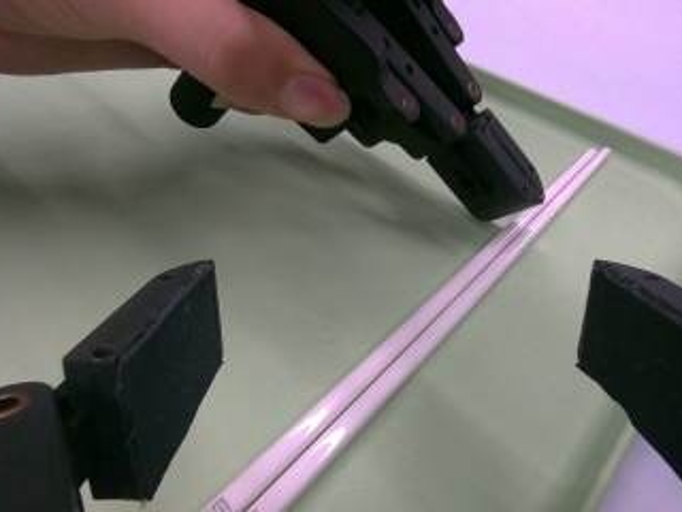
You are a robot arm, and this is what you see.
From where the picture was taken, the white chopsticks @ x=410, y=342 is about 153 millimeters away.
The depth of the spot at pixel x=137, y=357 is 65 millimeters.
In this image, the depth of the spot at pixel x=433, y=22 is roughly 157 millimeters.
The estimated depth of the spot at pixel x=580, y=246 from the camera is 178 millimeters.
In this image, the depth of the spot at pixel x=94, y=412 is roughly 63 millimeters.
The estimated depth of the spot at pixel x=318, y=406 from the camera is 140 millimeters.
